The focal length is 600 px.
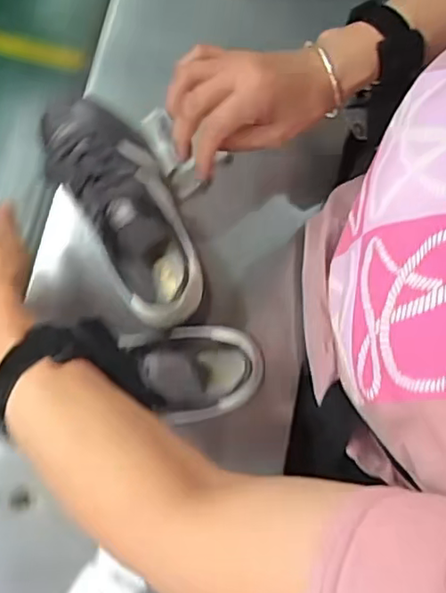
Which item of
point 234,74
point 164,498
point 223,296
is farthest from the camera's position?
point 223,296

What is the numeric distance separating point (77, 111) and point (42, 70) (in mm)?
150

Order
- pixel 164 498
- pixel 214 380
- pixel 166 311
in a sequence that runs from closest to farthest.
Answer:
pixel 164 498, pixel 166 311, pixel 214 380

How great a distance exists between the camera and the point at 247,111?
0.423 meters

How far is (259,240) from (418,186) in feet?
0.931

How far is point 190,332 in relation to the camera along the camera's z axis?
1.681ft

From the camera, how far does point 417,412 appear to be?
0.283 metres

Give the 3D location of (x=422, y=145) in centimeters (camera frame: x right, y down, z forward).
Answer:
(11.1, -8.5, 33.0)

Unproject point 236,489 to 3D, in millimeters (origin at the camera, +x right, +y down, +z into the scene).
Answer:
(7, 94, 308)

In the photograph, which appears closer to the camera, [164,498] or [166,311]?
[164,498]

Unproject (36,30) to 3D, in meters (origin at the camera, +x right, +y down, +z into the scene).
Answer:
(-0.297, -0.425, 0.934)

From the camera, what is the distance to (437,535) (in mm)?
221

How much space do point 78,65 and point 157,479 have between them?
1.668ft

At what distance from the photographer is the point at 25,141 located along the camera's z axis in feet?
2.205

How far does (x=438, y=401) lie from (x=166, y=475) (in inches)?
5.41

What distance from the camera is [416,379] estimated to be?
0.285m

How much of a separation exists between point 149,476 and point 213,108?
0.260 m

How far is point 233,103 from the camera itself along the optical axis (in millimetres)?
421

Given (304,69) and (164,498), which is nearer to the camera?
(164,498)

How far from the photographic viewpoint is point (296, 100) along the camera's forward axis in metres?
0.428

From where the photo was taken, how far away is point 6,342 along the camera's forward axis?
37.6 centimetres

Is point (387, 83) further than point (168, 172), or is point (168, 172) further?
point (168, 172)

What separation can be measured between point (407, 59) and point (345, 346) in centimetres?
24.3
